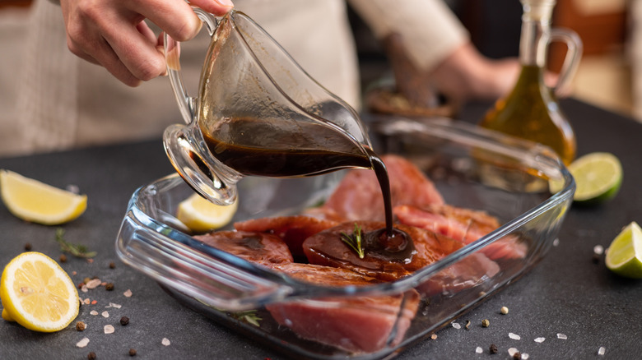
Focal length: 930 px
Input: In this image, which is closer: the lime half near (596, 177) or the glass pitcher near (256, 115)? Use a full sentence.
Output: For the lime half near (596, 177) versus the glass pitcher near (256, 115), closer to the camera is the glass pitcher.
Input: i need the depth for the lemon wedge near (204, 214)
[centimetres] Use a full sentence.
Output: In camera coordinates, the lemon wedge near (204, 214) has a depth of 74.8 centimeters.
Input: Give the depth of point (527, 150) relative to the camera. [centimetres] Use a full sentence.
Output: Point (527, 150) has a depth from the camera of 83.0 centimeters.
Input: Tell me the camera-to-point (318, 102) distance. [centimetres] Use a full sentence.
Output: Point (318, 102) lies at roughly 69.2 centimeters from the camera.
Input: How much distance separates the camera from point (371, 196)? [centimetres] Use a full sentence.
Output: From the lens, point (371, 196) is about 81.2 centimeters away.
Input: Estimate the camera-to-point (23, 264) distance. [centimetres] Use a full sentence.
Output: From the lens, point (23, 264) is about 65.6 centimeters away.
